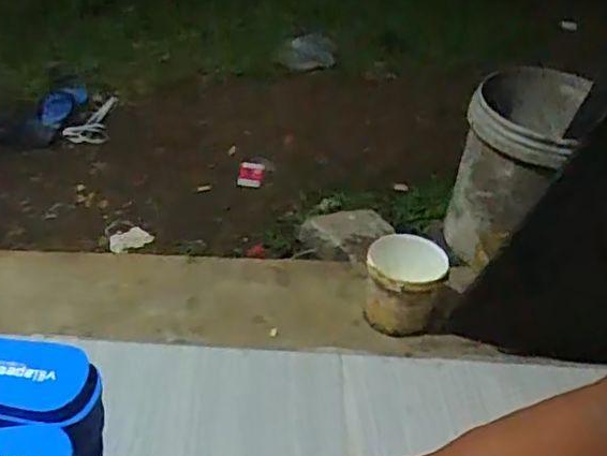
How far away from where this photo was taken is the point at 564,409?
37.3 centimetres

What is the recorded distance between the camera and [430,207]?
1.600m

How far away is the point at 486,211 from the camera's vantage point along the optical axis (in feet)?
4.452

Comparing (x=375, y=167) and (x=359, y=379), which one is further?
(x=375, y=167)

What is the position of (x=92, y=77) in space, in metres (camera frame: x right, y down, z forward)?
(-0.748, -0.534, 2.282)

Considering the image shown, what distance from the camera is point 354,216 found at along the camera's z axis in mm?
1517

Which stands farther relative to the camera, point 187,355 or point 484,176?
point 484,176

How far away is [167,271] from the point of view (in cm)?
114.4

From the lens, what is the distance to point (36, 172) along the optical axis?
1751 millimetres

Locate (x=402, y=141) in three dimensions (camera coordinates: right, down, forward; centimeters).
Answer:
(29.5, -25.9, 199.4)

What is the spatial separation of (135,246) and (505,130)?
2.788 feet

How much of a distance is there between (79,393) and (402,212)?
3.871ft

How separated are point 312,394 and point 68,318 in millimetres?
478

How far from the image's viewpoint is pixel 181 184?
5.319ft

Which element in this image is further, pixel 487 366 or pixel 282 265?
pixel 282 265

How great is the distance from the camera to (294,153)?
179.3cm

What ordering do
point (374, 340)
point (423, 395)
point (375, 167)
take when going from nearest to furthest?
point (423, 395) → point (374, 340) → point (375, 167)

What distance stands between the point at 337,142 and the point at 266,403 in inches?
44.39

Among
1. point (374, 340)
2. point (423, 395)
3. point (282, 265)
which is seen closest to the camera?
point (423, 395)

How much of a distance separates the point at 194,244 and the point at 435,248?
640 millimetres

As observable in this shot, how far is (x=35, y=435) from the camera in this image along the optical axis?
1.619 feet

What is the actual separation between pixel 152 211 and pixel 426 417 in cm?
97.6

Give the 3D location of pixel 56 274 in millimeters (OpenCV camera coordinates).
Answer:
(-434, 81, 1113)
